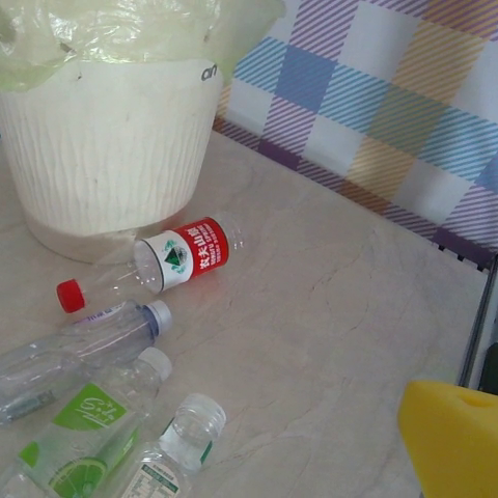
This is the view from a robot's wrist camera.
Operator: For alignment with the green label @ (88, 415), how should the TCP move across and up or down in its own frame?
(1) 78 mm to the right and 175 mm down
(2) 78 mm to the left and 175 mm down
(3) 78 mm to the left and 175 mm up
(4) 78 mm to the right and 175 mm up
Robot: 2
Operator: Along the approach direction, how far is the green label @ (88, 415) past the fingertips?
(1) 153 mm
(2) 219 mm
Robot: 1
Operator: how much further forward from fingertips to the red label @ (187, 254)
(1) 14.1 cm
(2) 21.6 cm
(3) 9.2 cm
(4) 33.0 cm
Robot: 4
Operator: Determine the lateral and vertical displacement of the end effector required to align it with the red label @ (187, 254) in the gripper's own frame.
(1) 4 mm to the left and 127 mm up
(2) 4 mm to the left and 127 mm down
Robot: 2
